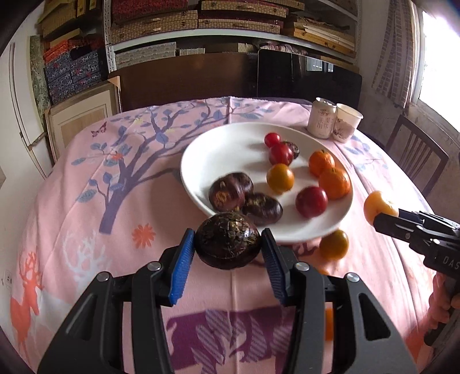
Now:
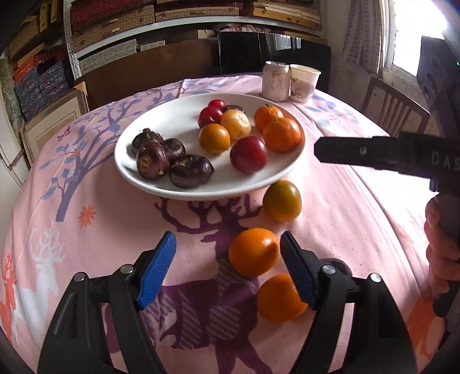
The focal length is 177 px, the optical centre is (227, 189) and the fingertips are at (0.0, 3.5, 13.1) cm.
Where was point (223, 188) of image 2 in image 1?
[289, 229]
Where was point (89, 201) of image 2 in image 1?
[145, 219]
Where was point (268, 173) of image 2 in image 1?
[324, 219]
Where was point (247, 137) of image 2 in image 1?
[314, 187]
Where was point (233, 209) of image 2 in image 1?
[294, 247]
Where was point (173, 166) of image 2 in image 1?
[248, 204]
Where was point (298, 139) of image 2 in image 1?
[347, 190]
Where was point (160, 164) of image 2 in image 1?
[238, 201]
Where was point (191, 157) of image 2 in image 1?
[264, 197]
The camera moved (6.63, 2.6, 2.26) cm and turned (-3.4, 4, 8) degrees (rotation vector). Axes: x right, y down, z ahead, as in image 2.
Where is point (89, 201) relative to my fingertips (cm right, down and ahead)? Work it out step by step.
In image 1: (145, 219)
Lens distortion: too large to triangulate
Depth ≈ 18.1 cm
Right of the camera ≈ -18.2 cm
Down from the camera ≈ 1.5 cm
Offset = (right, down, depth) - fingertips = (-18.2, 1.5, 18.1) - (0.0, 3.5, 13.1) = (-18.2, -2.0, 5.0) cm
Between the fingers? no
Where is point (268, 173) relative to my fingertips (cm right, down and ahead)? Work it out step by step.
In image 1: (324, 219)
Lens distortion: too large to triangulate
Depth ≈ 18.8 cm
Right of the camera = (x - centre x) × depth / focal length = (268 - 227) × 18.8 / 177 = 4.4 cm
Down from the camera = (y - centre y) × depth / focal length = (173 - 189) × 18.8 / 177 = -1.7 cm
Offset = (right, down, depth) - fingertips = (4.4, -1.7, 18.8) - (0.0, 3.5, 13.1) = (4.4, -5.2, 5.7) cm
Between the fingers? no
